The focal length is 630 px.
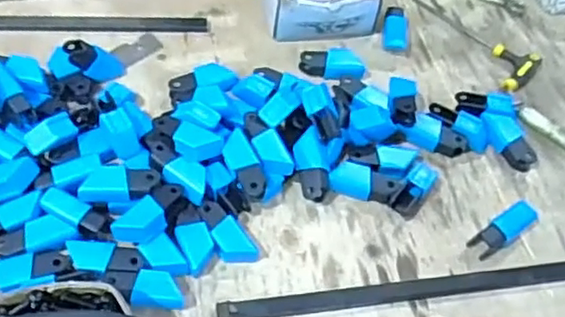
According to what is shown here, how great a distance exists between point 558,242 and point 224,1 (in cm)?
54.9

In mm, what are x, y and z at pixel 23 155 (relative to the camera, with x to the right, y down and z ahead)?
(-291, -4, 695)

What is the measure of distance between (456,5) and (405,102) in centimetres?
29.5

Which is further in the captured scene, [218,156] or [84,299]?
[218,156]

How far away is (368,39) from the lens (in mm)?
924

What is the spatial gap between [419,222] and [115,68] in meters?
0.436

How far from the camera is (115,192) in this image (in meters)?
0.672

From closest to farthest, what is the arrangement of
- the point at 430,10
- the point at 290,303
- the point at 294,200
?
the point at 290,303, the point at 294,200, the point at 430,10

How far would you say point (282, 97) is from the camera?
735mm

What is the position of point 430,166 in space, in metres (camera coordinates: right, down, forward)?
(0.184, 0.010, 0.790)

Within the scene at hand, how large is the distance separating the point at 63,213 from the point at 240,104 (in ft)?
0.848

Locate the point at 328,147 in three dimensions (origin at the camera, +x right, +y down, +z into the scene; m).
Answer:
(0.055, -0.013, 0.752)

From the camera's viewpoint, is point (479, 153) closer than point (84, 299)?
No

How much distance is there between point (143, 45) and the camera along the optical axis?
0.855 metres

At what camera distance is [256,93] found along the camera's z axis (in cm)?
80.8

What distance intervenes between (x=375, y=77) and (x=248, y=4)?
216 millimetres

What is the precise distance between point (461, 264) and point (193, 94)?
14.50 inches

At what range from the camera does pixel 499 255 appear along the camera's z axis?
0.728 meters

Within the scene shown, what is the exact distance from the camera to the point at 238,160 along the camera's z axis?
714mm

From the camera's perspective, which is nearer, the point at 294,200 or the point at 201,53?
the point at 294,200

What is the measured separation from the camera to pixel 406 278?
70.4 cm

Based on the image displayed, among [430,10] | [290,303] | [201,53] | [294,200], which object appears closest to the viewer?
[290,303]

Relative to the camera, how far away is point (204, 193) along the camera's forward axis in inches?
28.08
